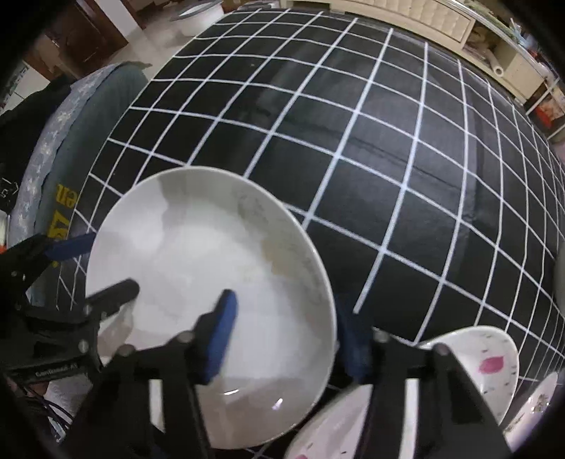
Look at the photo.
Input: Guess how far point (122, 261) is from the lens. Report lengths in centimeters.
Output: 11.1
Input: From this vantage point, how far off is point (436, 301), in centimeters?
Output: 10.1
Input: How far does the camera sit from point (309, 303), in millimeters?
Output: 100
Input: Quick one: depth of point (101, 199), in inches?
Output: 5.6
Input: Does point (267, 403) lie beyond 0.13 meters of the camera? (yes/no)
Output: No.
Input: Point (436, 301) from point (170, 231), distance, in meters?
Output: 0.166
